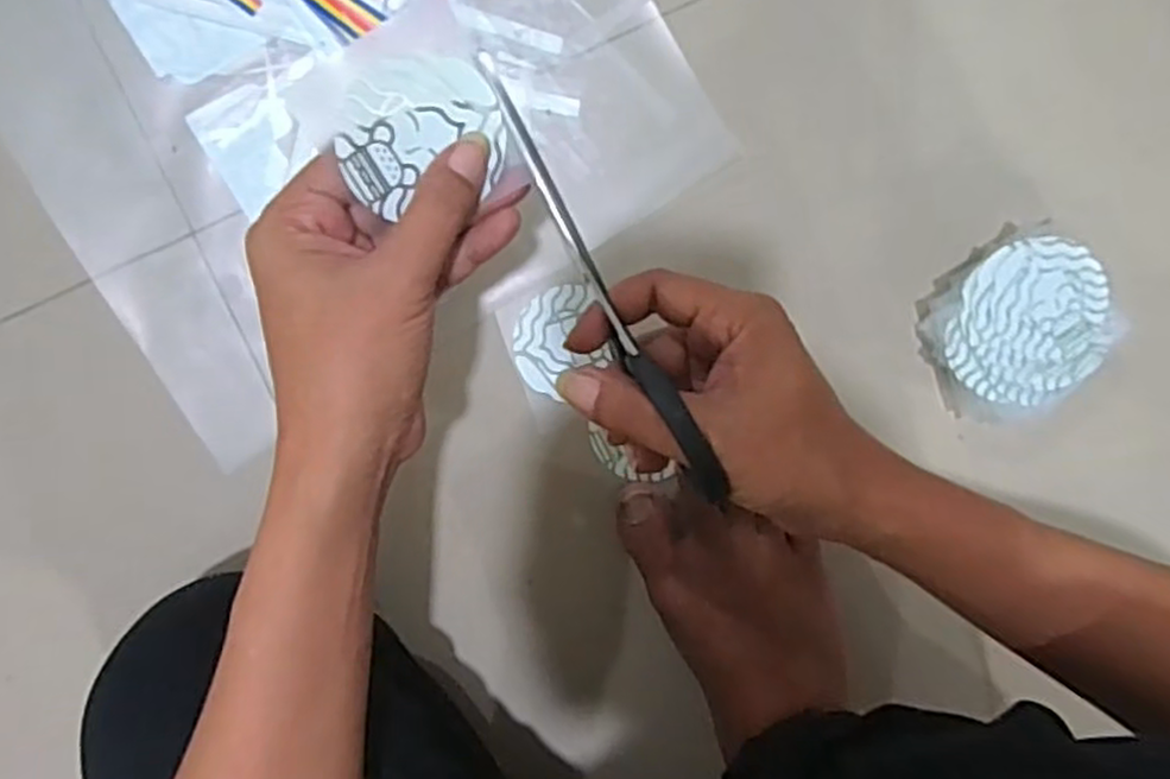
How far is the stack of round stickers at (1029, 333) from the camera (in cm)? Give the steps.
Opposite edges: (942, 329), (1120, 329)
Real size ≈ 10.5 cm
Size in pixels = 1120 - 942 = 178 px
Focal length ≈ 860 px
Distance = focal length * real size / size in pixels = 860 * 10.5 / 178 = 50.7 cm
